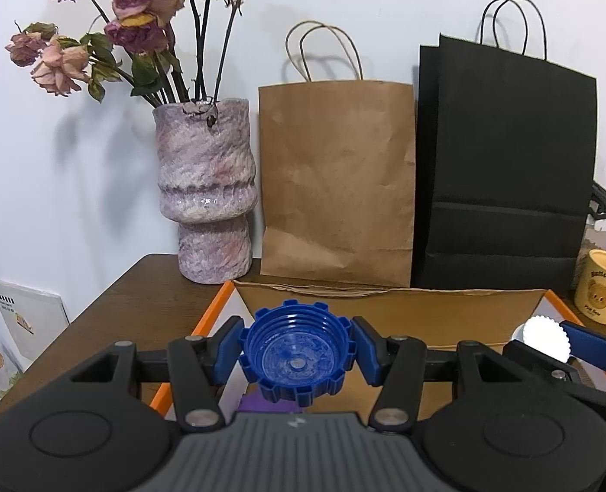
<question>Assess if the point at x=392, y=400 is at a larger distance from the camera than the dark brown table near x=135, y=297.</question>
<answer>Nope</answer>
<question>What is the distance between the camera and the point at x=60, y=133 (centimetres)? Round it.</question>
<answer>48 cm</answer>
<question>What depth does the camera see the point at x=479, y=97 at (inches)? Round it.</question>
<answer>12 in</answer>
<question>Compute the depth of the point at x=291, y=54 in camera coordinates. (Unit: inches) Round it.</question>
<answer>16 in</answer>
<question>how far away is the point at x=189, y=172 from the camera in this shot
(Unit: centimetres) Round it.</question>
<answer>36 cm</answer>
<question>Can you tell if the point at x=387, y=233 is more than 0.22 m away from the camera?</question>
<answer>Yep</answer>
